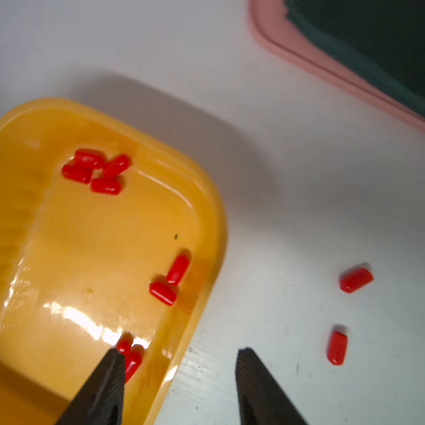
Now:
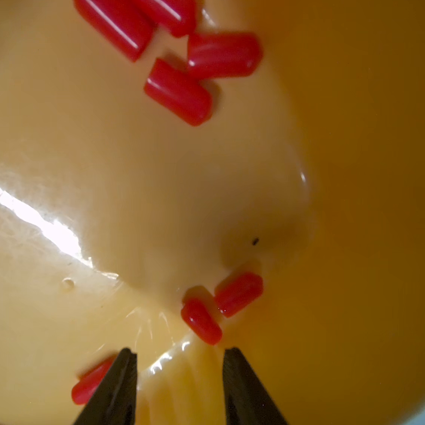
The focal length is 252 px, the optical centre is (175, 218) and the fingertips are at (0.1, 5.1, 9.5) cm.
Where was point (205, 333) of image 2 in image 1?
[167, 300]
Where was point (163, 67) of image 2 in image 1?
[97, 180]
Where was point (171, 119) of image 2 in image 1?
[106, 197]
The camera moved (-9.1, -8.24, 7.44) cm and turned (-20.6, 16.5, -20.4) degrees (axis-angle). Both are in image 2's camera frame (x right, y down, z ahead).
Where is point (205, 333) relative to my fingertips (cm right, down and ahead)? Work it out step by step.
In image 1: (167, 300)
Lens distortion: small
Corrected for the turn = (167, 300) rotated by (20.6, -16.5, 20.4) degrees = (81, 189)
Disparity in y = 189 - 333 = -144 px
Pixels from centre = 189 - 218 = -29 px
Depth = (focal length * move down - pixels from centre * move ahead) / disparity = (252 * (-8.24) - (-29) * 7.44) / (-144) = (-2076.48 - (-215.76)) / (-144) = -1860.72 / (-144) = 12.9 cm
Right of the camera: about 1.6 cm
Down from the camera: about 5.5 cm
Offset = (right, down, depth) - fingertips = (1.6, 5.5, 12.9) - (0.1, 5.1, 9.5) = (1.5, 0.4, 3.4) cm
Would closing now pinch that exact spot? no
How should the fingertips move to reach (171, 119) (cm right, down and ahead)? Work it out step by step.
In image 1: (106, 197)
Lens distortion: small
Corrected for the turn = (106, 197) rotated by (20.6, -16.5, 20.4) degrees = (38, 44)
Disparity in x = 38 - 171 = -133 px
Pixels from centre = 38 - 175 = -137 px
Depth = (focal length * move right - pixels from centre * move ahead) / disparity = (252 * (-9.1) - (-137) * 7.44) / (-133) = (-2293.2 - (-1019.28)) / (-133) = -1273.92 / (-133) = 9.6 cm
Right of the camera: about -0.1 cm
Down from the camera: about -3.5 cm
Offset = (right, down, depth) - fingertips = (-0.1, -3.5, 9.6) - (0.1, 5.1, 9.5) = (-0.2, -8.6, 0.1) cm
Would closing now pinch that exact spot? no
